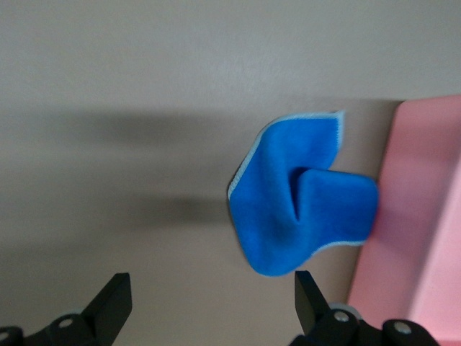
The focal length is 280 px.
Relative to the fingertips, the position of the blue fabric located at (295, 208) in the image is higher.
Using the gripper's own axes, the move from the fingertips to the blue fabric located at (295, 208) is 8 centimeters right, 1 centimeter up and 13 centimeters forward.
